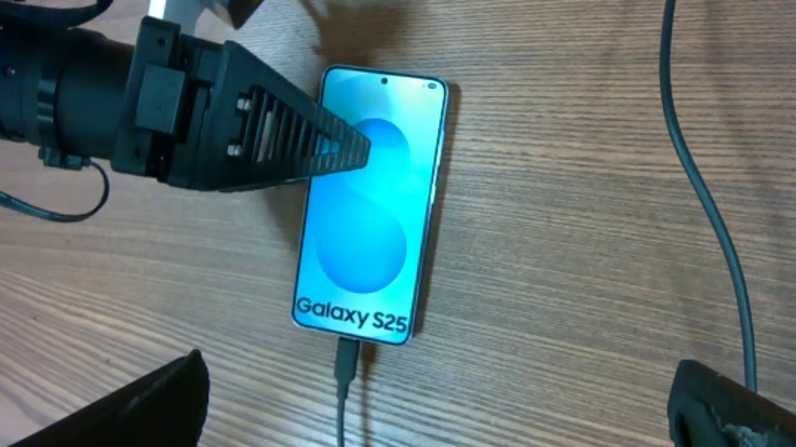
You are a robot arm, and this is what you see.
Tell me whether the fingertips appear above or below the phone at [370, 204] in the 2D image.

below

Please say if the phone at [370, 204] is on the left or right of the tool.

left

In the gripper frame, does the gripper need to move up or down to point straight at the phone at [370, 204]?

down

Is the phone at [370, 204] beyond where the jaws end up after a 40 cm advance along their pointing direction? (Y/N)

N

